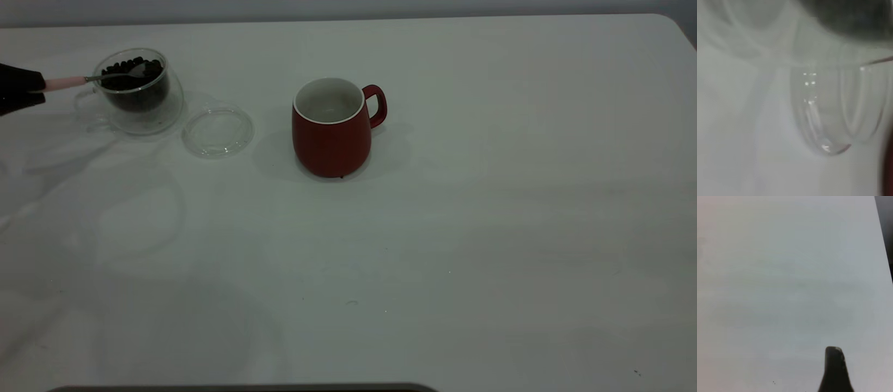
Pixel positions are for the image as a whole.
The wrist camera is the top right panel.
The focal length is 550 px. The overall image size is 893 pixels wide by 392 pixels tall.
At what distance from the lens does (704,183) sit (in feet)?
0.754

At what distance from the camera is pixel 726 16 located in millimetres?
231

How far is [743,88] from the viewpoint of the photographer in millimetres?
248

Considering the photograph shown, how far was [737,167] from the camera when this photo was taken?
0.249 meters

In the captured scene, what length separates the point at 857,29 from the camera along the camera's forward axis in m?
0.196

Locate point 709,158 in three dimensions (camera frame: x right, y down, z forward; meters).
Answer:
(-0.035, 0.025, 0.232)

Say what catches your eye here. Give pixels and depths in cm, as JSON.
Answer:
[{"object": "cup lid", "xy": [837, 107], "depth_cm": 33.3}]

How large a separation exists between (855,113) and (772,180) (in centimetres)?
10.2

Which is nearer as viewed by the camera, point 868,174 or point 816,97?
point 816,97

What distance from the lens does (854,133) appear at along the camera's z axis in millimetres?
359

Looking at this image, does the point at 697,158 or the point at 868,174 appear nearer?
the point at 697,158

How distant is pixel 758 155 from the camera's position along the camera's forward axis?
262 mm

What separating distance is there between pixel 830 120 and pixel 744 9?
11.4 cm

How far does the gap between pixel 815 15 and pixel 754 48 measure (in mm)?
58

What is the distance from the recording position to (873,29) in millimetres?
192

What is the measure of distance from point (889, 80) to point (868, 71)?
1.71 inches

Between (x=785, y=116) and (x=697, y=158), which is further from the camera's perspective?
(x=785, y=116)

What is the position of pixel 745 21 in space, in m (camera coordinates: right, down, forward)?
(-0.022, -0.034, 0.243)
